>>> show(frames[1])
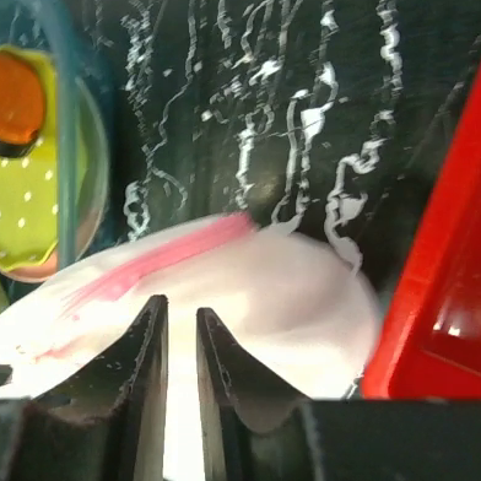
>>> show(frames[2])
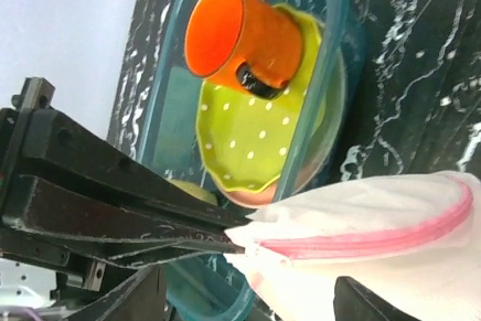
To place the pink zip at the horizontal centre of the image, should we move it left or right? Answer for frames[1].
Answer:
right
